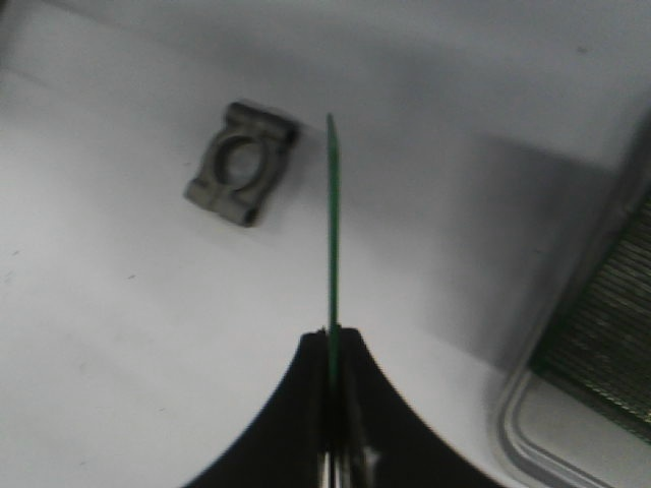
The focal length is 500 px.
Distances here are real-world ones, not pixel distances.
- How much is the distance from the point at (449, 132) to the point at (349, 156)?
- about 4.5 centimetres
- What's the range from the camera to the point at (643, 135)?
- about 18.0 centimetres
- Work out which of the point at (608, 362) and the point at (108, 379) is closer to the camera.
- the point at (608, 362)
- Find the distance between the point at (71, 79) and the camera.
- about 30.7 centimetres
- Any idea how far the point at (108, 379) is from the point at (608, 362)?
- about 23.2 centimetres
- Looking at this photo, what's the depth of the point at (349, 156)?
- about 22.9 centimetres
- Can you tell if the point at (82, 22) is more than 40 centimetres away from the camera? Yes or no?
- no
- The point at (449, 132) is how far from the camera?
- about 21.3 centimetres
